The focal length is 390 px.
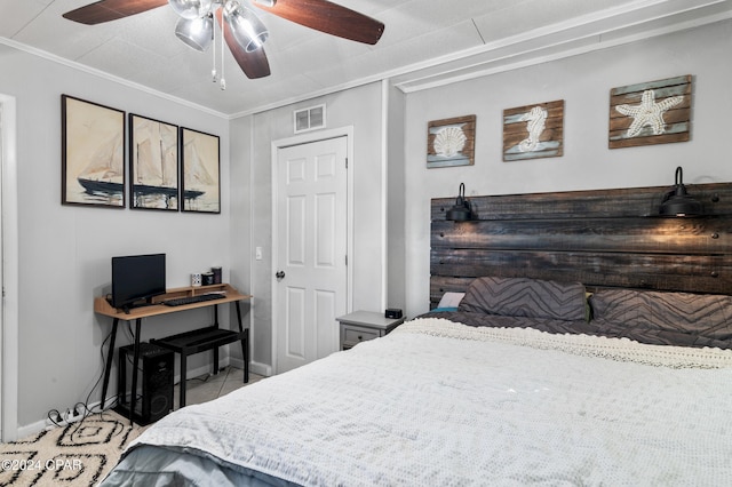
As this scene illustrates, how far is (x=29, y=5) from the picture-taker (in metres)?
2.04

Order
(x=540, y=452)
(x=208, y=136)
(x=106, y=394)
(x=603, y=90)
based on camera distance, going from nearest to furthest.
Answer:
(x=540, y=452), (x=603, y=90), (x=106, y=394), (x=208, y=136)

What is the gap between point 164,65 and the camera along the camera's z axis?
2764 millimetres

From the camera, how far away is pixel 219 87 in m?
3.12

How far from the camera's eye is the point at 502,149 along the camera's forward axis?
9.01ft

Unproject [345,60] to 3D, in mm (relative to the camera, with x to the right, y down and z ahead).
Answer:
(-141, -1290, 2707)

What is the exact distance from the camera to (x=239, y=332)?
142 inches

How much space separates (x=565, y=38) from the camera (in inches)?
91.7

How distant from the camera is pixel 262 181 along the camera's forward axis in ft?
12.1

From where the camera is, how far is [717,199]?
2.09 metres

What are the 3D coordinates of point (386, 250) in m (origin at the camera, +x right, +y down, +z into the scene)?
(0.15, 0.06, 2.95)

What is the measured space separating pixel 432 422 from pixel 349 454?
0.88ft

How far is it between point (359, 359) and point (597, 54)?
7.85ft

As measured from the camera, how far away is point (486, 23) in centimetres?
224

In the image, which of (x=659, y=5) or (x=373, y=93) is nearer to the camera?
(x=659, y=5)

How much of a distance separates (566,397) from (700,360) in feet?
2.50

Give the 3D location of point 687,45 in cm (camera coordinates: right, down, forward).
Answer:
(184, -113, 220)

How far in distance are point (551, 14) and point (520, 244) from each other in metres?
1.38

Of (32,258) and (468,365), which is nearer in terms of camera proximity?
(468,365)

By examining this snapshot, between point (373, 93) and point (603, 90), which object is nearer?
point (603, 90)

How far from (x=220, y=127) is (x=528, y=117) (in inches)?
112

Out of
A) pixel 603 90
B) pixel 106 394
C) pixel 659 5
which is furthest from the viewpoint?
pixel 106 394

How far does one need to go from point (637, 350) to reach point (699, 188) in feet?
3.70
